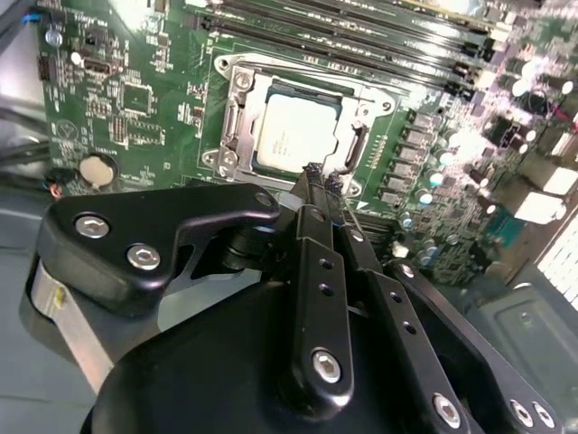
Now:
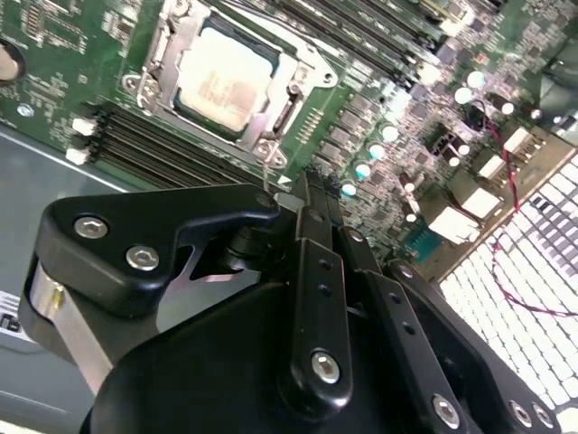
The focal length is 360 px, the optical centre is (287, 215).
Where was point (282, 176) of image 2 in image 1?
[360, 202]
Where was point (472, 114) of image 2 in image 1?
[533, 102]
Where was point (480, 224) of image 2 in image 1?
[564, 200]
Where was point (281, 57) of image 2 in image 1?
[342, 101]
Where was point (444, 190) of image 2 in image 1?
[516, 175]
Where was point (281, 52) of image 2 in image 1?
[341, 97]
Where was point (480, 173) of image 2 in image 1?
[550, 152]
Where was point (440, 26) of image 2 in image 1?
[488, 36]
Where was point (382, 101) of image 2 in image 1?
[440, 112]
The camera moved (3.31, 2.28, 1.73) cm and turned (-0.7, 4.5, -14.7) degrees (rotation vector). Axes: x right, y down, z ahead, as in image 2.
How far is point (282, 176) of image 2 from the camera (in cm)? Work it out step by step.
In image 1: (360, 202)
Lens distortion: small
Without the rotation = (360, 202) rotated by (0.7, -4.5, 14.7) degrees = (333, 213)
Disparity in x = 333 - 282 = 51 px
Pixels from centre = 333 - 287 = 46 px
Depth = (focal length * move right - pixels from centre * move ahead) / disparity = (360 * 3.31 - 46 * 1.73) / 51 = (1191.6 - 79.58) / 51 = 1112.02 / 51 = 21.8 cm
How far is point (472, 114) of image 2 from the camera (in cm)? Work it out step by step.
In image 1: (533, 102)
Lens distortion: small
Without the rotation = (533, 102) rotated by (0.7, -4.5, 14.7) degrees = (514, 163)
Disparity in y = 163 - 114 = 49 px
Pixels from centre = 163 - 215 = -52 px
Depth = (focal length * move down - pixels from centre * move ahead) / disparity = (360 * 2.28 - (-52) * 1.73) / 49 = (820.8 - (-89.96)) / 49 = 910.76 / 49 = 18.6 cm
